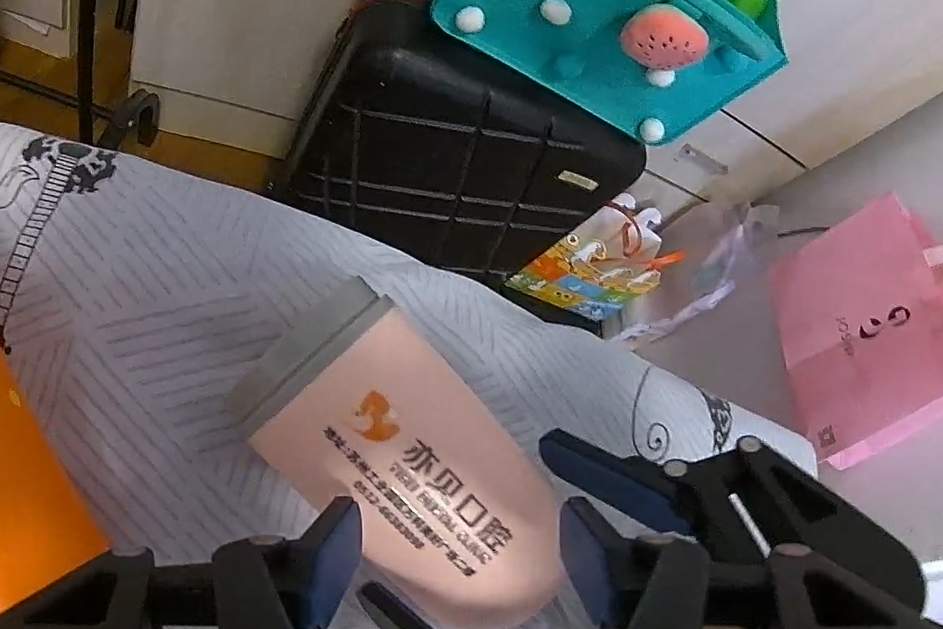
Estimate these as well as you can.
Of the two, the pink paper bag at 878,334 and the grey lid at 352,307, which one is farther back?
the pink paper bag
I'm curious how long the grey lid at 352,307 is.
2.1 inches
Can you tell how far the black case at 427,145 is from the camera?
24.7 inches
